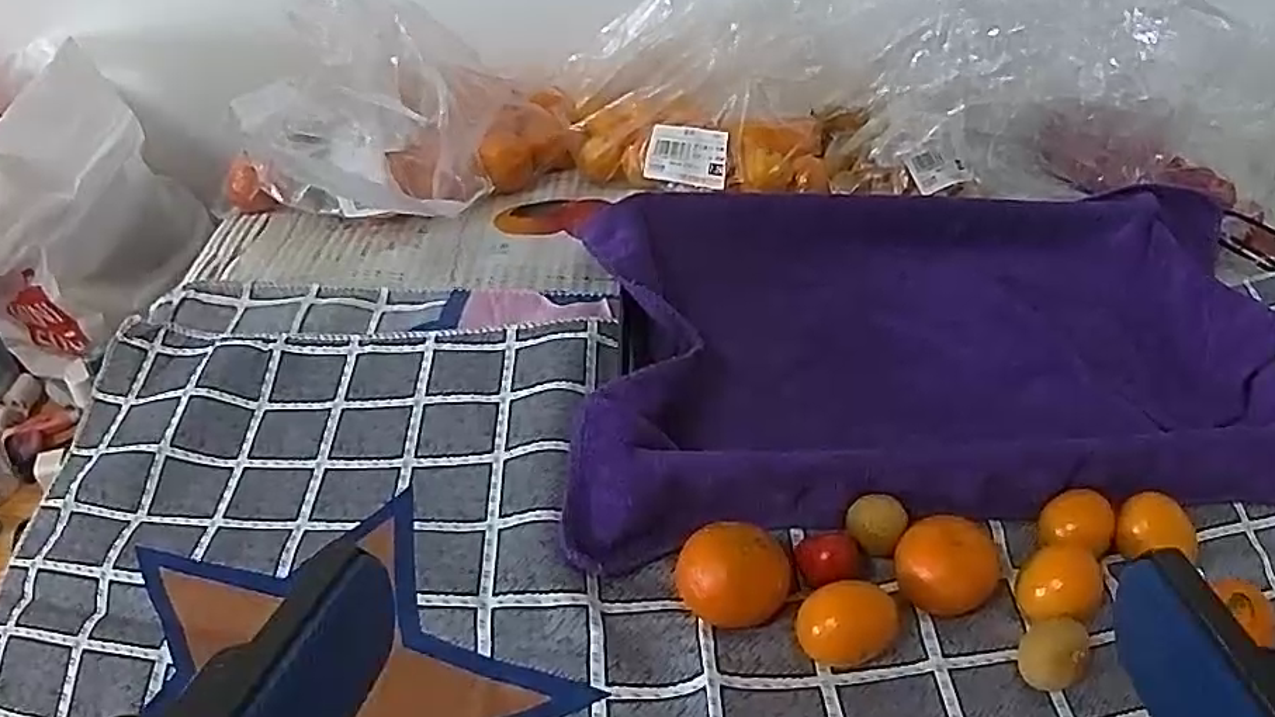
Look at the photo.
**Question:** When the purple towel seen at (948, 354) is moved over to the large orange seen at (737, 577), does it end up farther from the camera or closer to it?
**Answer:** Closer.

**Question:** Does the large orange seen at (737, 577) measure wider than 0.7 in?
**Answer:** Yep.

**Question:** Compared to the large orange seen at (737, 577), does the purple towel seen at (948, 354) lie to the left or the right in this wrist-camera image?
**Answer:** Right.

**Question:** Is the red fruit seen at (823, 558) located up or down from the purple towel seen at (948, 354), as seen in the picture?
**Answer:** Down.

